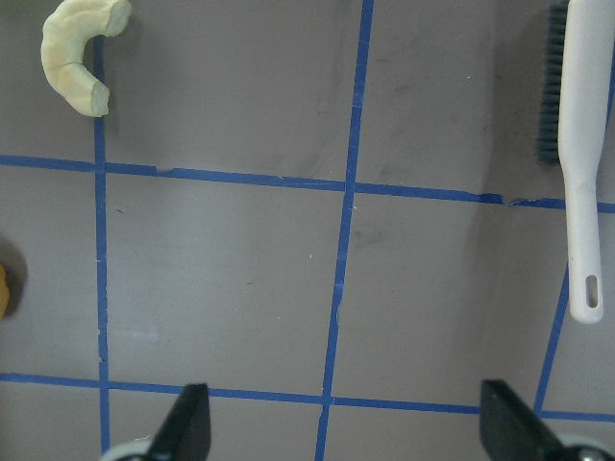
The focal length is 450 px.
Query: Which sideways nudge to the pale crescent slice seen at x=80, y=53 is the risky one with the white brush seen at x=581, y=144 nearby, right or left from the camera's view?
Result: right
Query: If the camera pans right, does the pale crescent slice seen at x=80, y=53 leave the frame earlier or later than whatever is at the centre right now?
Result: earlier
Query: Would nudging the camera rightward bring the white brush seen at x=581, y=144 closer to the middle of the view?
Result: yes
